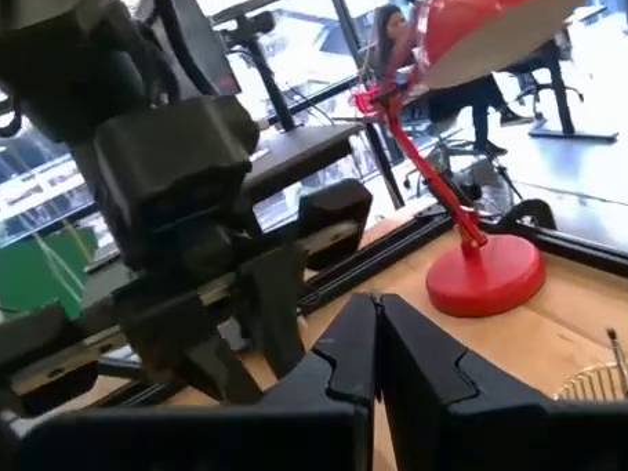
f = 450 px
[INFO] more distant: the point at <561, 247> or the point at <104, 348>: point at <561, 247>
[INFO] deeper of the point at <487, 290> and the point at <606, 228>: point at <606, 228>
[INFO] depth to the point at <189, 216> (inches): 7.9
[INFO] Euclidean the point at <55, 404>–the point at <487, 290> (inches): 17.2
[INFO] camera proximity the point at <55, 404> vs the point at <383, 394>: point at <383, 394>
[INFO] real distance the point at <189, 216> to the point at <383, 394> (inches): 5.3
